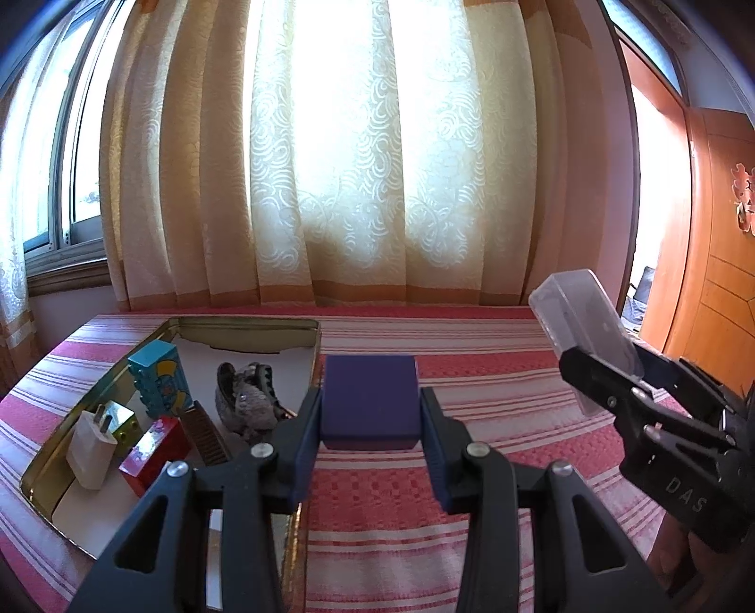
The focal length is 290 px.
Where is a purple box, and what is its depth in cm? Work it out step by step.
Position in the image: (370, 401)
Endpoints: (322, 402), (419, 403)
Span in the image = √((419 − 322)² + (403 − 402)²) = 97 px
Actual span ≈ 3.7 cm
Distance from the camera = focal length × actual span ÷ span in the image = 290 × 3.7 ÷ 97 = 11.1 cm
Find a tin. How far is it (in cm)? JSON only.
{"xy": [301, 357], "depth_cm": 31.3}
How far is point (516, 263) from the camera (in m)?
0.506
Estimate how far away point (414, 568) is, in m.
0.119
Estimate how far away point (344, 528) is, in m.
0.144
